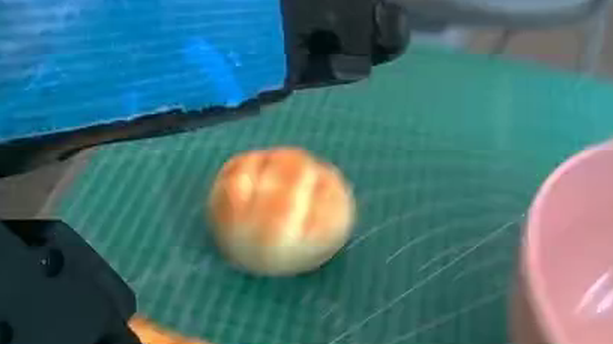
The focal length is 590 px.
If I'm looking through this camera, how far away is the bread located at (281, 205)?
29.7 cm.
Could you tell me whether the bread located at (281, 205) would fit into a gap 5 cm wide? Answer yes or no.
No.
